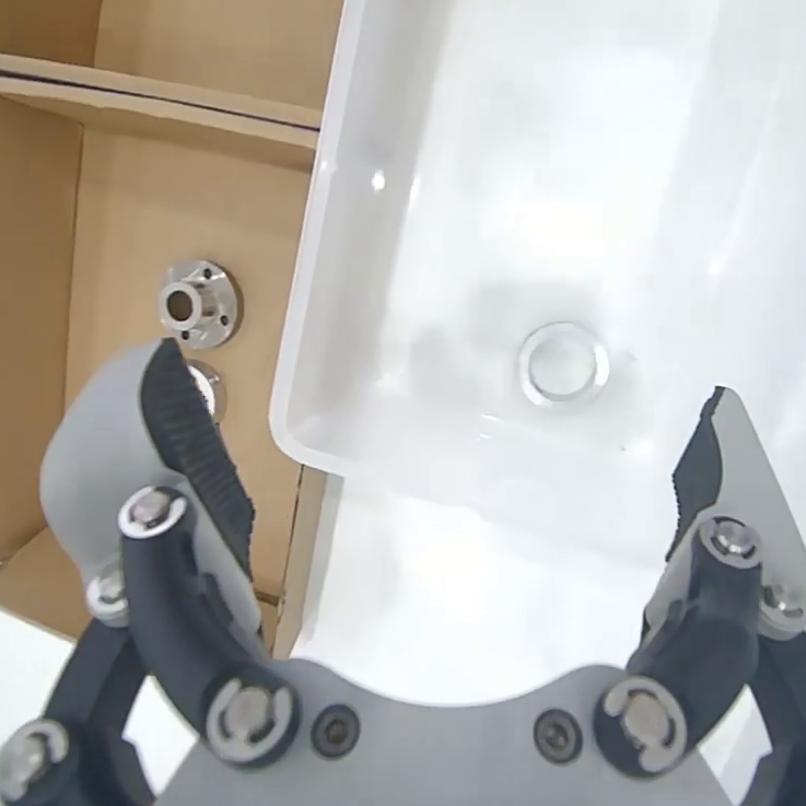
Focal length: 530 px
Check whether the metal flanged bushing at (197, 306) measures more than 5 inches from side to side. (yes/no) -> no
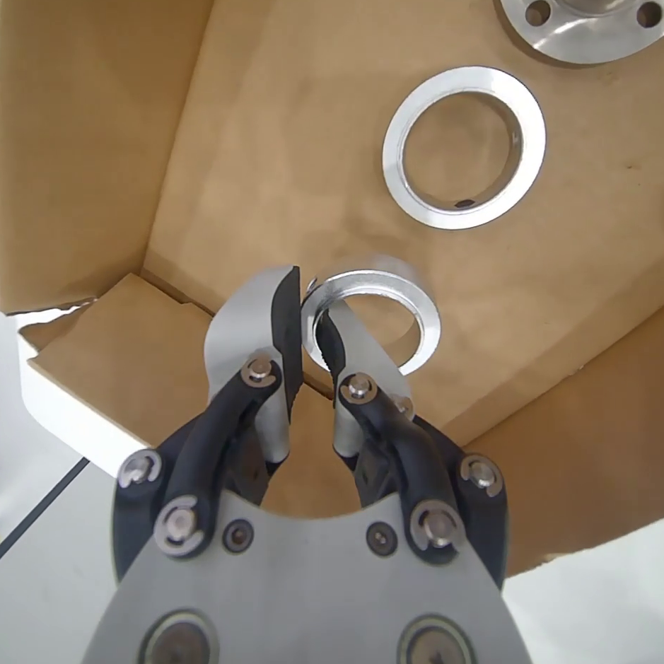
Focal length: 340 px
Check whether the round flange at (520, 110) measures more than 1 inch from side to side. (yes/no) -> yes
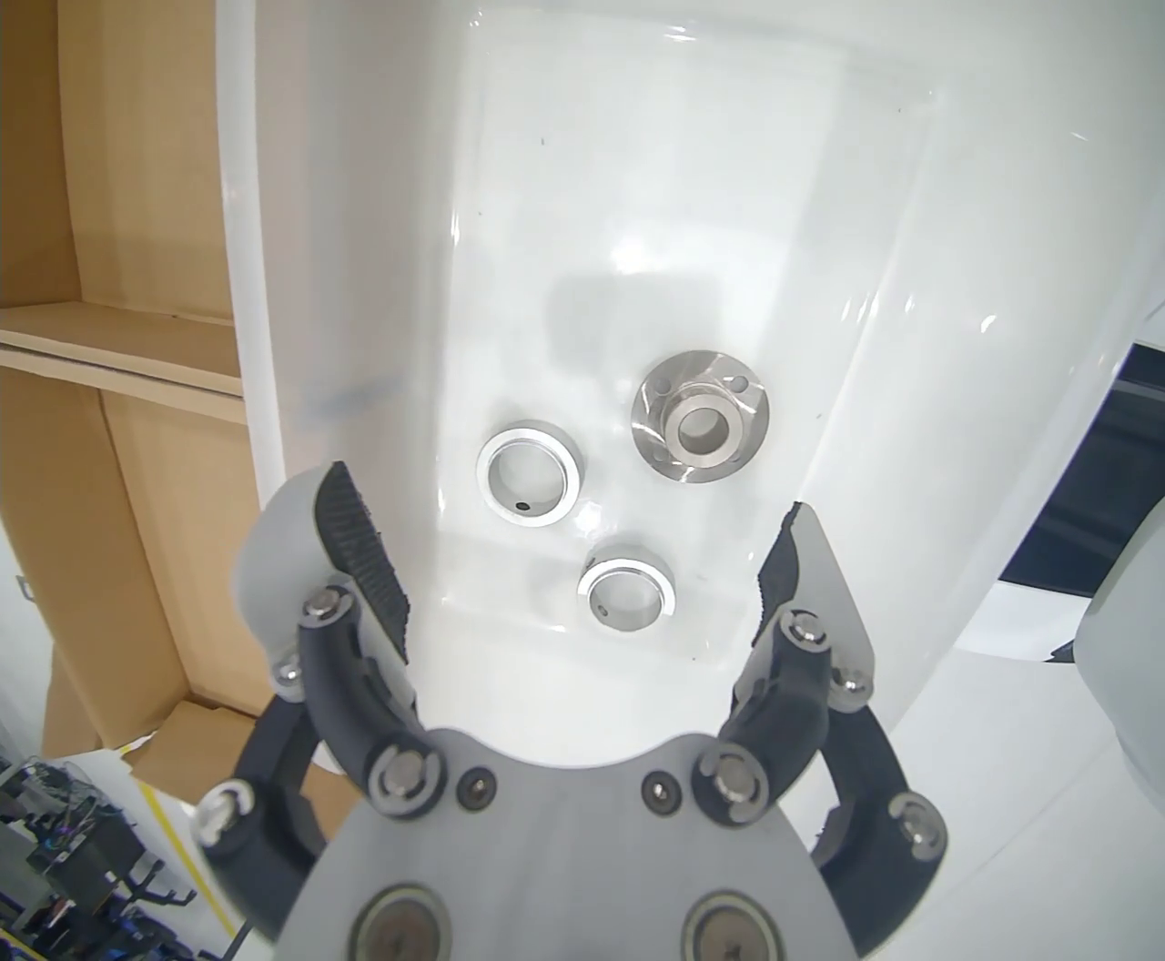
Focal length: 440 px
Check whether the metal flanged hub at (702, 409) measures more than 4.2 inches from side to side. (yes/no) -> no
